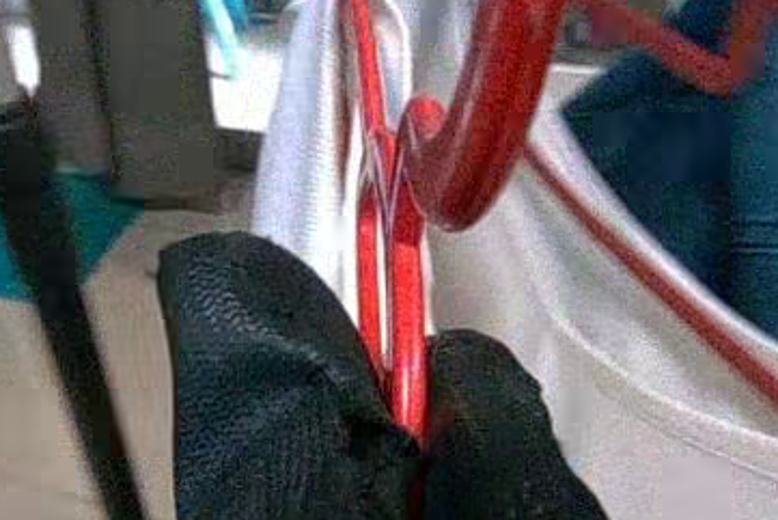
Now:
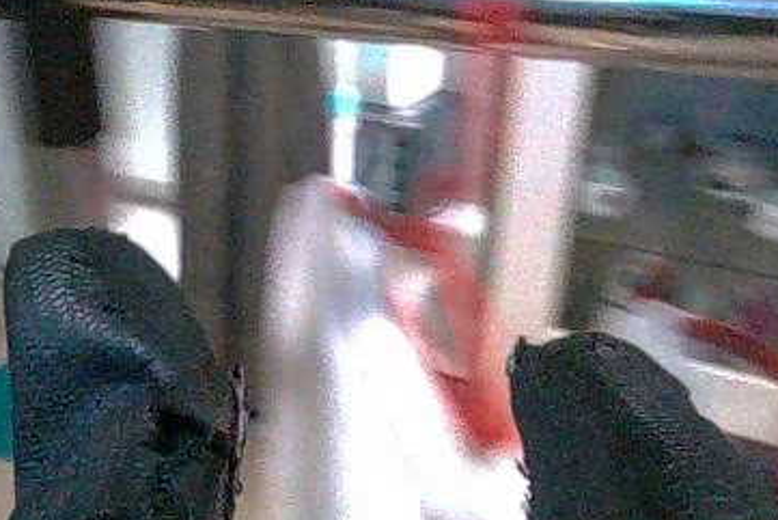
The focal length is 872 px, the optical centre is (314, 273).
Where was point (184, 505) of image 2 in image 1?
on the gripper
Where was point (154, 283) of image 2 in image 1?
on the gripper
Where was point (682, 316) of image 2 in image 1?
hidden
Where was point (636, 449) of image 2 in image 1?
on the gripper
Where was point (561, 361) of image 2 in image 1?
on the gripper
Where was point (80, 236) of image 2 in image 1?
on the gripper
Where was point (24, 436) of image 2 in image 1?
on the gripper
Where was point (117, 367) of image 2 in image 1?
on the gripper
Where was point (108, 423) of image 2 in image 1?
on the gripper
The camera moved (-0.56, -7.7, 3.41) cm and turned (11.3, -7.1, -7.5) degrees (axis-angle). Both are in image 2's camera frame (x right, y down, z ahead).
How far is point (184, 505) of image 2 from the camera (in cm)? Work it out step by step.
Same point in image 1: it moves with the camera, so can't triangulate
Depth by eye ~ 6.7 cm
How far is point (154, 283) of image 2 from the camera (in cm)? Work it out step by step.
Same point in image 1: it moves with the camera, so can't triangulate
Depth by eye ~ 8.9 cm
